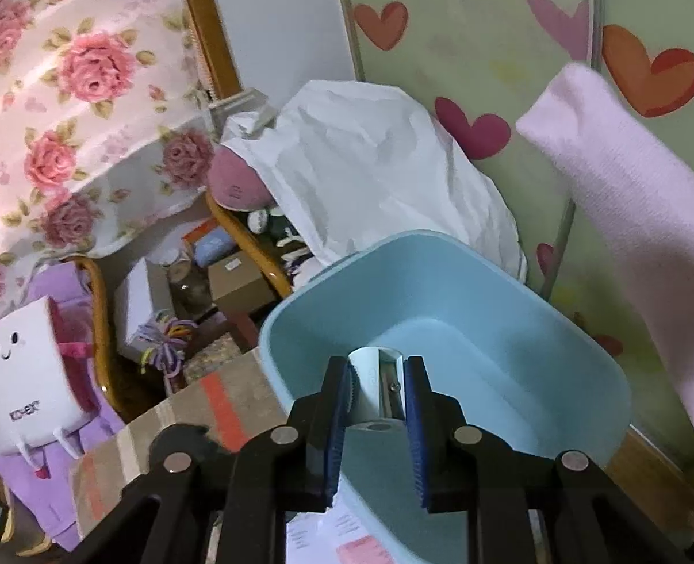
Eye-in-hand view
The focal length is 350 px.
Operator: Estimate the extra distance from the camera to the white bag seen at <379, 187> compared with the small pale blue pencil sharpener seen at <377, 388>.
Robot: 652mm
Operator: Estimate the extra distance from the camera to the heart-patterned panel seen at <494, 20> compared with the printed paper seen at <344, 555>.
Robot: 212mm
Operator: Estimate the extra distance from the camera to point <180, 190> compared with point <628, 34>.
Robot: 587mm
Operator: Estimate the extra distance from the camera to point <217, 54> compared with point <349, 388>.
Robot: 665mm
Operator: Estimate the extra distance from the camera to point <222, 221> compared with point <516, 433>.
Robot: 421mm
